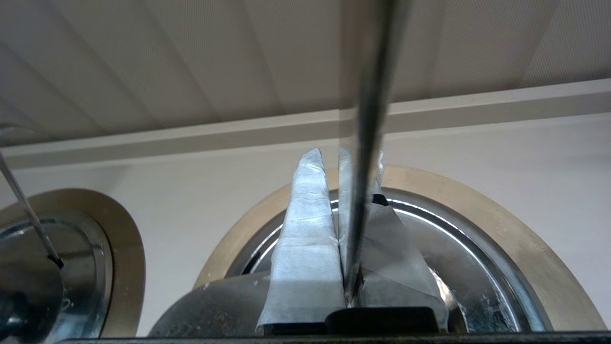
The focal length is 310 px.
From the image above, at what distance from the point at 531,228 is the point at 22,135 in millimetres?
535

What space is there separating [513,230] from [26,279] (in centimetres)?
41.8

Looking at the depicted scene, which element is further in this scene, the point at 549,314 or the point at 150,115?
the point at 150,115

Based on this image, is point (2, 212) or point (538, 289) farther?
point (2, 212)

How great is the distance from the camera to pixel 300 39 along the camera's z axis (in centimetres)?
23.8

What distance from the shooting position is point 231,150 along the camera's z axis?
328mm

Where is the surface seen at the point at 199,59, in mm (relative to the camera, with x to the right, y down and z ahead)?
(-91, -96, 258)

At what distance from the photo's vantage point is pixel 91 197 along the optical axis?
331 mm

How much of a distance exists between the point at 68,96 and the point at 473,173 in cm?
39.4

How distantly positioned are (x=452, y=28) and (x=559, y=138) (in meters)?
0.143

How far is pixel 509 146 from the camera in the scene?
27.1 cm

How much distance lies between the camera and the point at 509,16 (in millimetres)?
210

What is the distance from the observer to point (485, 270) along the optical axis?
8.71 inches

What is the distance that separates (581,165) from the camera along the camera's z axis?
248 millimetres

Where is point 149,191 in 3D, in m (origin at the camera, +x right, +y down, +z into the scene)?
(-0.165, 0.019, 0.319)

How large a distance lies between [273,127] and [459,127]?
178mm

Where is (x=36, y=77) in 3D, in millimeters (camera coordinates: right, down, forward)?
(-253, -90, 283)

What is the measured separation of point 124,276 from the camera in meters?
0.276

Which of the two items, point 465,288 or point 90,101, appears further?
point 90,101

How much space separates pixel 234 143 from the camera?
32.4 centimetres

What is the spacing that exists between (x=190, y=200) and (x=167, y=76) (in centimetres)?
11.8
